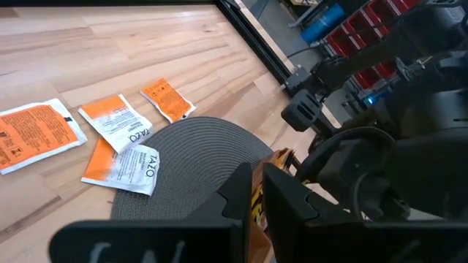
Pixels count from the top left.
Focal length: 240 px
How far is the orange-and-white Tazo sachet at (119, 123) displaced sideways from the gripper fingers?

164 mm left

How much more forward travel do the fingers need to be level with the orange-and-white Tazo sachet at (119, 123)?

199 mm

